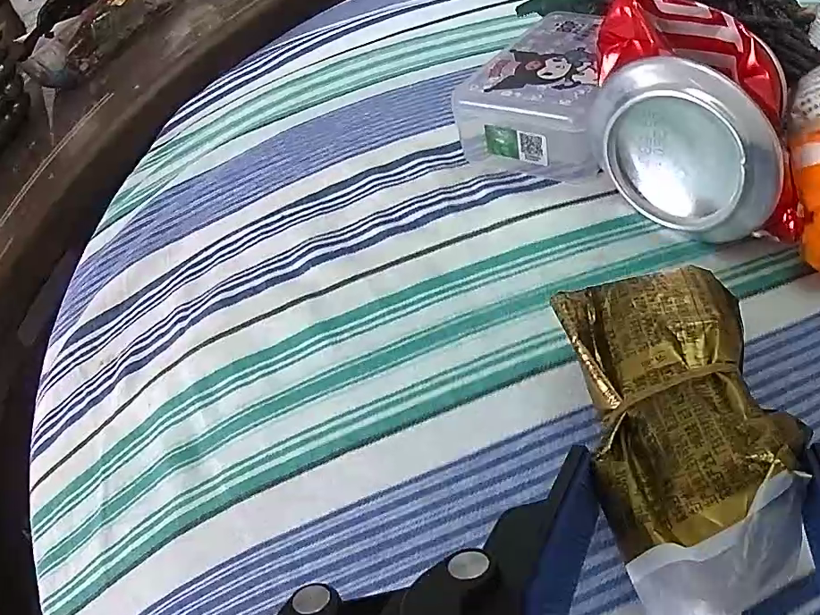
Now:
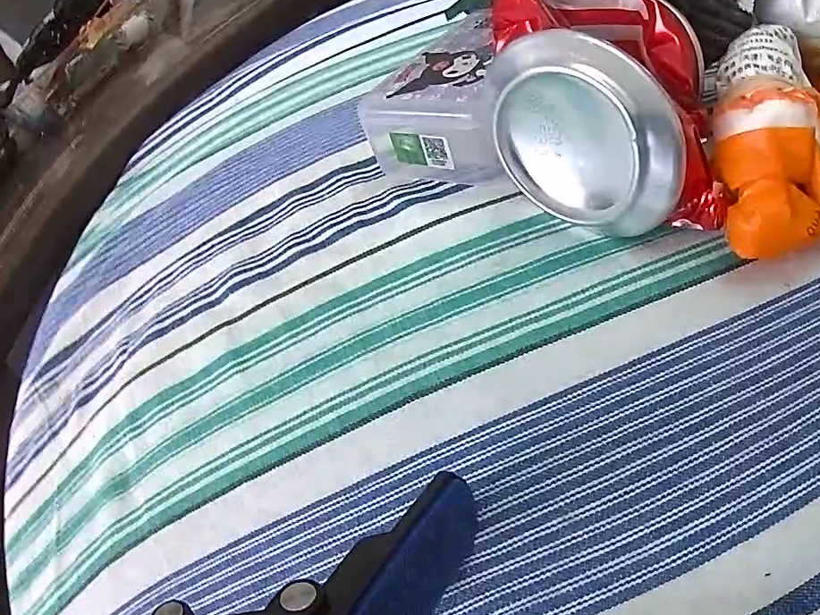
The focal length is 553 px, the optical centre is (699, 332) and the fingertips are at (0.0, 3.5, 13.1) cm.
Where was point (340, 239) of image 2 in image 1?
[429, 221]
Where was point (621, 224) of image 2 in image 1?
[713, 232]
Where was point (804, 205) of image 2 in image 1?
out of view
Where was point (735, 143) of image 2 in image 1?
[815, 172]
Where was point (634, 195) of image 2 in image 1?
[733, 210]
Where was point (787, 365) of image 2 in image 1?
out of view
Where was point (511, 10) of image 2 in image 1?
[620, 27]
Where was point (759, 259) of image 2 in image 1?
out of view
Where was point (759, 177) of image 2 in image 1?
out of view
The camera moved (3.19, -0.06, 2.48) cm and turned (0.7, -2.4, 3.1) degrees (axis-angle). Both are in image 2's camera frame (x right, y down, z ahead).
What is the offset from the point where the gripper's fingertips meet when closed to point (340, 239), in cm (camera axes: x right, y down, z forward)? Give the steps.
Same point in image 1: (429, 221)
Lens distortion: too large to triangulate
Depth by eye ≈ 15.6 cm
Right of the camera ≈ -12.1 cm
Down from the camera ≈ -3.1 cm
Offset = (right, down, depth) − fingertips = (-12.1, -3.1, 15.6) − (0.0, 3.5, 13.1) = (-12.1, -6.6, 2.5) cm
Between the fingers? no
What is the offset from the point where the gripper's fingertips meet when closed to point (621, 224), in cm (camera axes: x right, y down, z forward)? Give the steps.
Same point in image 1: (713, 232)
Lens distortion: small
Without the rotation = (713, 232) rotated by (-0.7, 2.4, -3.1) degrees = (731, 238)
Parallax in x = 731 − 621 = 110 px
Pixels from centre = 731 − 699 = 32 px
Depth = (focal length × move right − pixels from centre × move ahead) ÷ parallax = (553 × 3.19 − 32 × 2.48) ÷ 110 = (1764.07 − 79.36) ÷ 110 = 1684.71 ÷ 110 = 15.3 cm
Right of the camera = (x − centre x) × depth ÷ focal length = (621 − 699) × 15.3 ÷ 553 = -2.2 cm
Down from the camera = (y − centre y) × depth ÷ focal length = (224 − 332) × 15.3 ÷ 553 = -3.0 cm
Offset = (right, down, depth) − fingertips = (-2.2, -3.0, 15.3) − (0.0, 3.5, 13.1) = (-2.2, -6.5, 2.2) cm
Between the fingers? no
